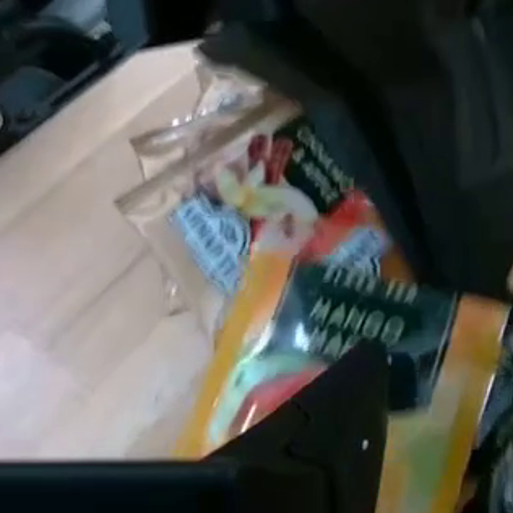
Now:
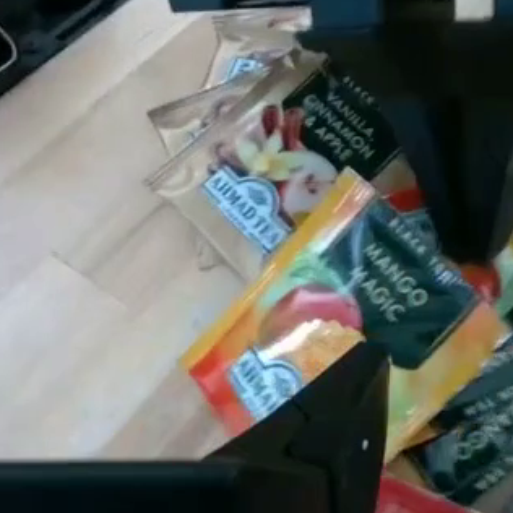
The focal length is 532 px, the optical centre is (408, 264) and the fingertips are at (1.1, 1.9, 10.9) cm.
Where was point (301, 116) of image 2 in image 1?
[289, 147]
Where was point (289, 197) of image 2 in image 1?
[262, 238]
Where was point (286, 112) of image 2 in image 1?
[275, 143]
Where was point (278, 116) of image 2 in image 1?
[266, 146]
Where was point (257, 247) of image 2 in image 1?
[218, 291]
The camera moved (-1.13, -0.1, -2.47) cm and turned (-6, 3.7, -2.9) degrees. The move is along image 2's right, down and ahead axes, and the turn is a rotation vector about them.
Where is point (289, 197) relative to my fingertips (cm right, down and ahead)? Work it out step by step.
Match in image 1: (262, 238)
Lens distortion: small
Without the rotation = (262, 238) rotated by (6, -3.7, 2.9) degrees = (225, 172)
Disparity in x = 225 - 289 = -64 px
Pixels from centre = 225 - 408 = -183 px
Depth = (focal length × move right - pixels from centre × move ahead) / disparity = (532 × (-1.13) - (-183) × (-2.47)) / (-64) = (-601.16 - 452.01) / (-64) = -1053.17 / (-64) = 16.5 cm
Right of the camera = (x - centre x) × depth / focal length = (289 - 408) × 16.5 / 532 = -3.7 cm
Down from the camera = (y - centre y) × depth / focal length = (197 - 264) × 16.5 / 532 = -2.1 cm
Offset = (right, down, depth) - fingertips = (-3.7, -2.1, 16.5) - (1.1, 1.9, 10.9) = (-4.8, -4.0, 5.6) cm
Between the fingers? no
